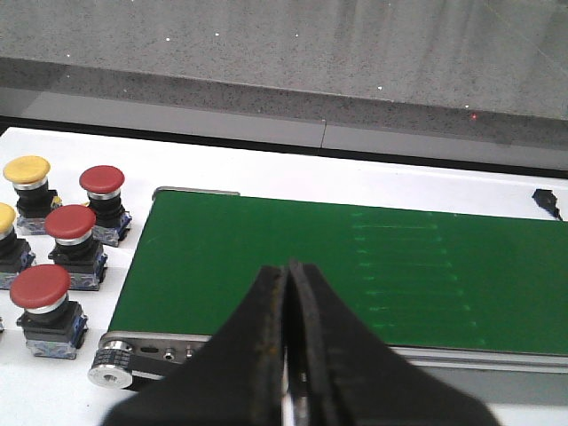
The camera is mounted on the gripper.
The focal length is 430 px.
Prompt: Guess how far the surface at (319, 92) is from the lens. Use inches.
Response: Estimated at 21.4 in.

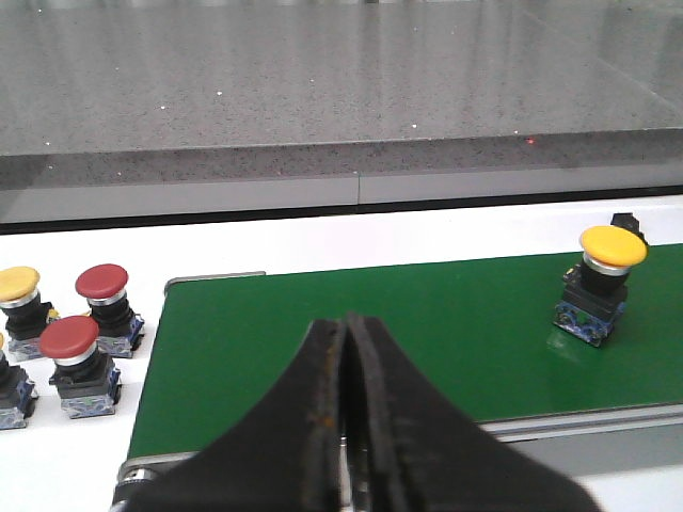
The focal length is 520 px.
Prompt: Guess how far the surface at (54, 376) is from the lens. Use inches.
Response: Estimated at 14.7 in.

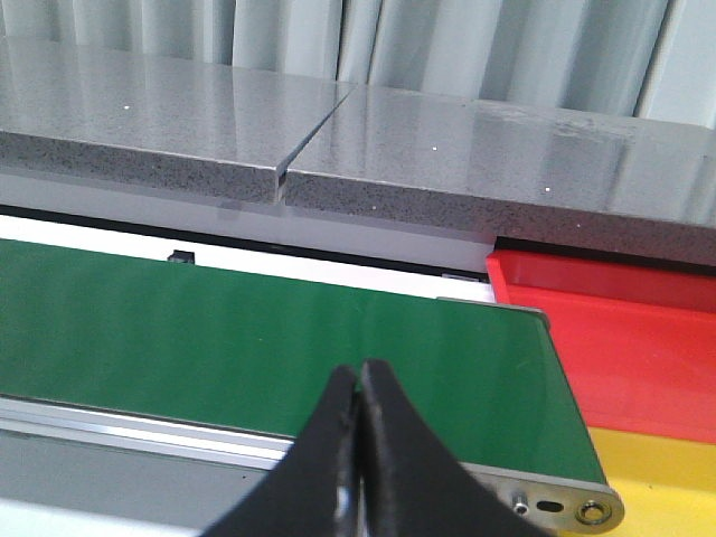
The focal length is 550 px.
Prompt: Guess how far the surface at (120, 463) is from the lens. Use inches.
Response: Estimated at 10.8 in.

